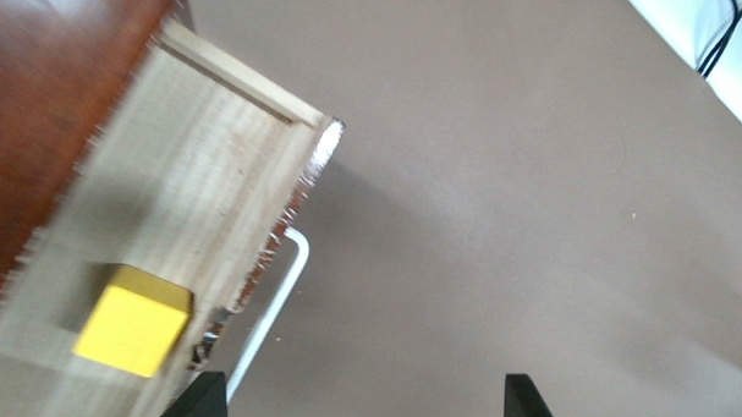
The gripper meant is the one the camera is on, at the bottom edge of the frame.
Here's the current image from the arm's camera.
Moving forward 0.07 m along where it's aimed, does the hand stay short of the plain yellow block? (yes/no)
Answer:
Yes
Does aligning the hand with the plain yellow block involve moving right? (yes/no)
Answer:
No
